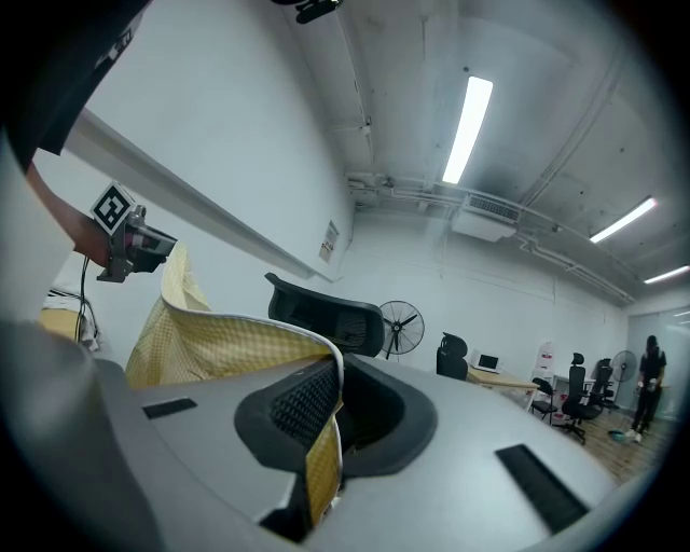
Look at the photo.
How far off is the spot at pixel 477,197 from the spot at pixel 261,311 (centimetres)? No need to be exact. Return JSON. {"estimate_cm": 319}
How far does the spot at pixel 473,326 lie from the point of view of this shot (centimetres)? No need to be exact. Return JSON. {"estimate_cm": 223}
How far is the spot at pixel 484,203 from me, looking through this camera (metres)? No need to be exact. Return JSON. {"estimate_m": 1.86}
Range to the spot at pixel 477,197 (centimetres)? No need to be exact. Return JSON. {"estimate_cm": 186}
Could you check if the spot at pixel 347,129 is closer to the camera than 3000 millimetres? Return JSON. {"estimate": true}
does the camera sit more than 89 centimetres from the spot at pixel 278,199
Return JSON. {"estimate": true}
